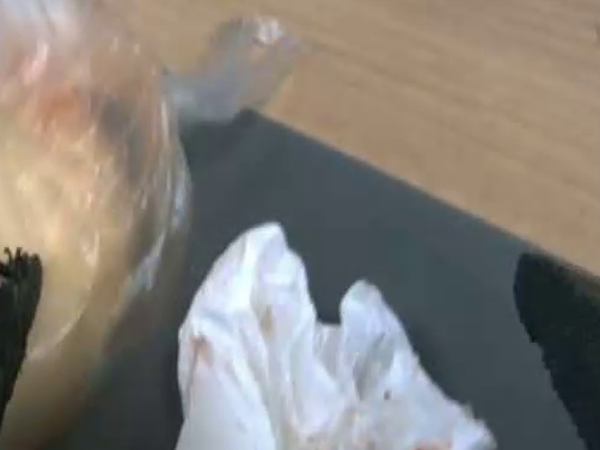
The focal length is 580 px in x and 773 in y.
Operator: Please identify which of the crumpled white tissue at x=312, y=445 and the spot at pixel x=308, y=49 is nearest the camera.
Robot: the crumpled white tissue at x=312, y=445
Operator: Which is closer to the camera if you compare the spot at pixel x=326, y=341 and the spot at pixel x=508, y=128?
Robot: the spot at pixel x=326, y=341
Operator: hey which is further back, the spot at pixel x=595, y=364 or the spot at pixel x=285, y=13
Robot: the spot at pixel x=285, y=13
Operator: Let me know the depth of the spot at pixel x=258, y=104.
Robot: 19.2 cm
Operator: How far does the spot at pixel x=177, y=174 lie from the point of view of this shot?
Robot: 13.6 cm
